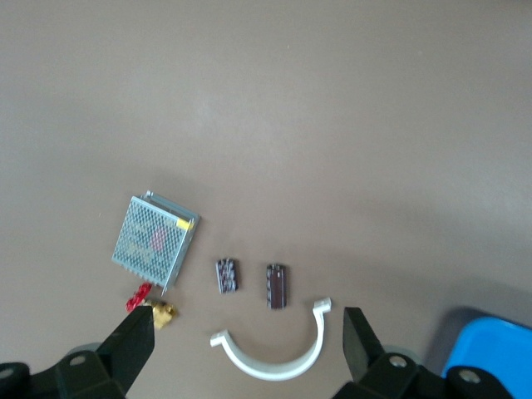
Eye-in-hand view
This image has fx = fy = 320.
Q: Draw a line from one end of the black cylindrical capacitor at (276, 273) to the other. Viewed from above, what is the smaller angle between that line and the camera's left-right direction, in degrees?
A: 89
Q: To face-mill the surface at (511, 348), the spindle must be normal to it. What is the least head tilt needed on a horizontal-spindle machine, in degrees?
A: 90
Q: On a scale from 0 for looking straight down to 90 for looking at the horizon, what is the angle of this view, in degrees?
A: 12
